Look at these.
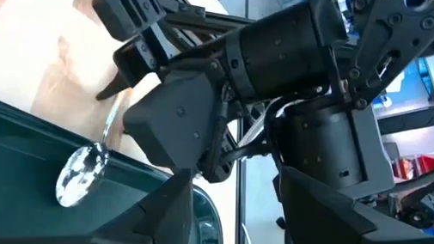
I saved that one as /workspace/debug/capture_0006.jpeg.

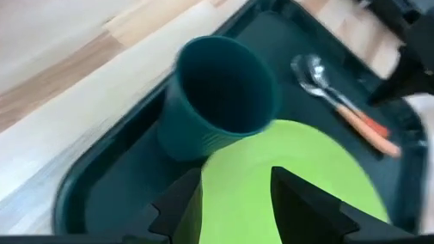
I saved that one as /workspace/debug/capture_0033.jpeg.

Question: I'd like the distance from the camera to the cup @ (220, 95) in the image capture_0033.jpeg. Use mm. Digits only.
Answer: 268

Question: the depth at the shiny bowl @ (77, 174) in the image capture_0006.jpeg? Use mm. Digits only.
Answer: 211

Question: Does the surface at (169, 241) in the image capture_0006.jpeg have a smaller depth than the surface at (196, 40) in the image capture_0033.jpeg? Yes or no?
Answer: Yes

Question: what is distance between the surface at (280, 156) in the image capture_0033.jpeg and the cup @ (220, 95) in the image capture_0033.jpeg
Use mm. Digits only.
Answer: 104

